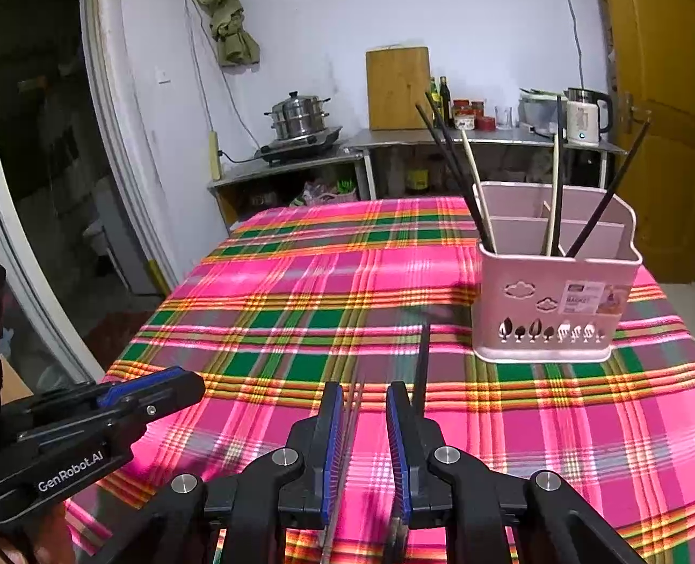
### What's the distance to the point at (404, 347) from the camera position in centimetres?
31.9 cm

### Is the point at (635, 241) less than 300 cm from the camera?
yes

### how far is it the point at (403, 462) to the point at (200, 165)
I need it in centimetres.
156.5 cm

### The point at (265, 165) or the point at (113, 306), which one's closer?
the point at (265, 165)

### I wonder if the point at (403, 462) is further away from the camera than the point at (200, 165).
no

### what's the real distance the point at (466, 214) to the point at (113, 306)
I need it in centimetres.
249.6 cm

